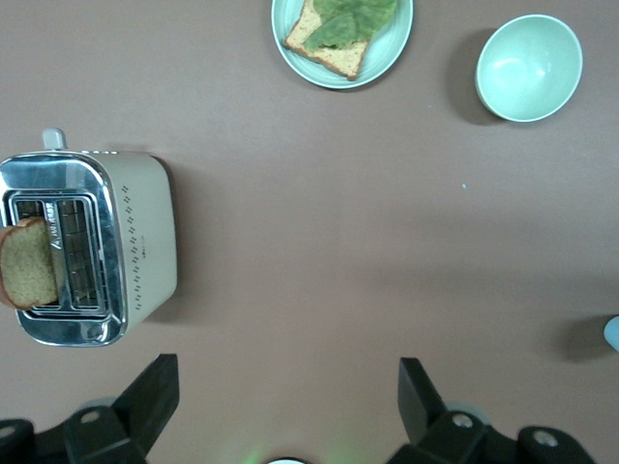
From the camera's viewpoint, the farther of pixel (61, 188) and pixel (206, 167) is pixel (206, 167).
